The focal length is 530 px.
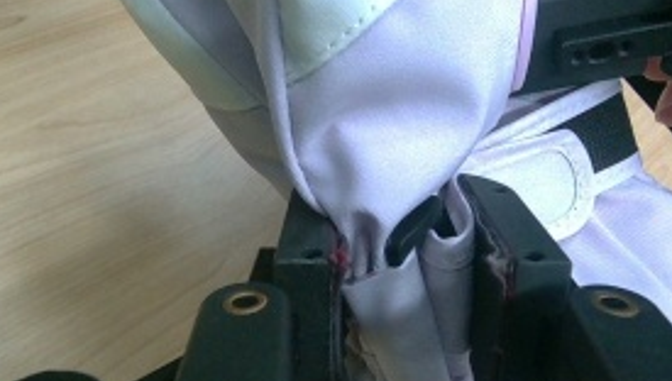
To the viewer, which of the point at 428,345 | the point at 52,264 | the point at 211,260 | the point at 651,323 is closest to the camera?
the point at 651,323

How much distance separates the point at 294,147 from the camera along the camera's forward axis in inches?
3.28

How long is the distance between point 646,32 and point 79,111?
0.23 m

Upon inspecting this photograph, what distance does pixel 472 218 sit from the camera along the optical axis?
8.7 centimetres

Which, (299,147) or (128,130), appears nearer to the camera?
(299,147)

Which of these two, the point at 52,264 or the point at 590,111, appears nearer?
the point at 590,111

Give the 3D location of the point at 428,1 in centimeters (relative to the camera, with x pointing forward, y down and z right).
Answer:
(7.9, -2.8, 1.4)

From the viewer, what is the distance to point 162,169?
10.00 inches

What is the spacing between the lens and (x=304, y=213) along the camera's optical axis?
89 millimetres

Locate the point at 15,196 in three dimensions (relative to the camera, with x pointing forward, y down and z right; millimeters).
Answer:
(223, 3, -133)

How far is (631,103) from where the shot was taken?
1.412 ft

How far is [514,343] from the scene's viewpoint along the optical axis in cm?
7.7

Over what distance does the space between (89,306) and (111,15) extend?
15.4 centimetres

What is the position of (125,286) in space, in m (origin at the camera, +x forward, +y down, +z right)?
(0.224, 0.041, -0.088)

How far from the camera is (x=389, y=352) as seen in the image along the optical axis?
9.2 centimetres

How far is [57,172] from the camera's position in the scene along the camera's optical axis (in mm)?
234

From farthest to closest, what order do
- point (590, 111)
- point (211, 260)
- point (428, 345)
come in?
1. point (211, 260)
2. point (590, 111)
3. point (428, 345)

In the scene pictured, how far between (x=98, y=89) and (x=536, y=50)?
22.2 centimetres

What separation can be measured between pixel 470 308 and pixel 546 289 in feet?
0.06

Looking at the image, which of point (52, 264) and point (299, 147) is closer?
point (299, 147)

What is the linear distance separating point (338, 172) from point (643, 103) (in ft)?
1.46

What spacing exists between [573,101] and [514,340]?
61 millimetres

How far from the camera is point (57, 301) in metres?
0.21
